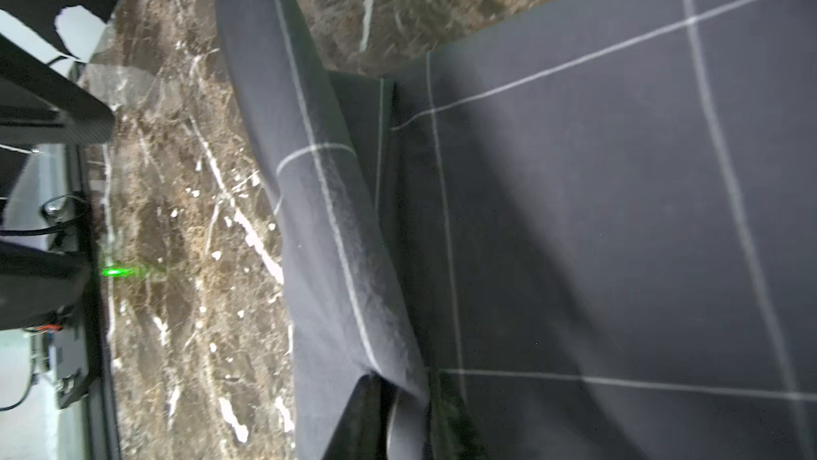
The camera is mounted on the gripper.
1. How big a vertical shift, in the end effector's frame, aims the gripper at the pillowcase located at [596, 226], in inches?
up by 1.4 inches
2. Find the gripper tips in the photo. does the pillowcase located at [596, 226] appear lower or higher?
higher
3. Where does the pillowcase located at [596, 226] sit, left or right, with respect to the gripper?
right
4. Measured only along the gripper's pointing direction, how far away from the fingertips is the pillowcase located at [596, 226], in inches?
about 0.9 inches
